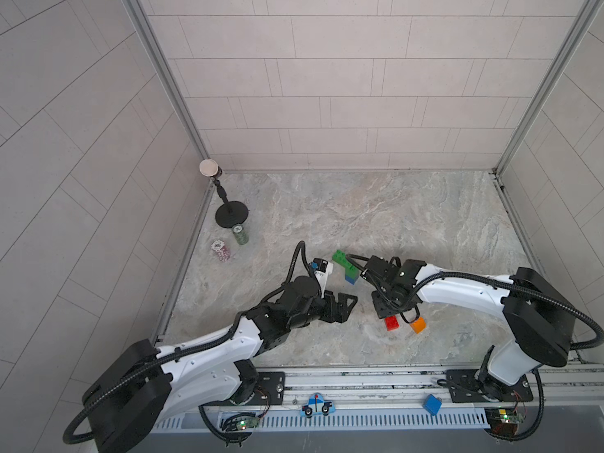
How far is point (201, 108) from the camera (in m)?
1.030
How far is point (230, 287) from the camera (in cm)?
89.7
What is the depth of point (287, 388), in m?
0.742
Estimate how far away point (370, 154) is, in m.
1.187
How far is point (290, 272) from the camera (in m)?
0.621
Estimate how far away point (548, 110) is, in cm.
97.9
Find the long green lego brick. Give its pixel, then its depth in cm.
(338, 255), 87.1 cm
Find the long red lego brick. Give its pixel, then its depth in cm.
(392, 323), 82.1 cm
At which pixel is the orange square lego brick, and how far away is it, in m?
(419, 325), 0.826 m
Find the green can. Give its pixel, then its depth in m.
(242, 236), 0.964 m
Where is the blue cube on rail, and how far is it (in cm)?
(432, 404), 70.0 cm
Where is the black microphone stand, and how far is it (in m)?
(233, 214), 1.060 m
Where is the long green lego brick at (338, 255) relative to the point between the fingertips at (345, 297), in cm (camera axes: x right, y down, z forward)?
-2.0, -10.0, 6.6
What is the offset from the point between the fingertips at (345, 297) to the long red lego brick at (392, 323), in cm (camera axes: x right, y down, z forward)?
12.6, 7.7, 1.6
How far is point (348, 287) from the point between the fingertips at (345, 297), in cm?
9.6
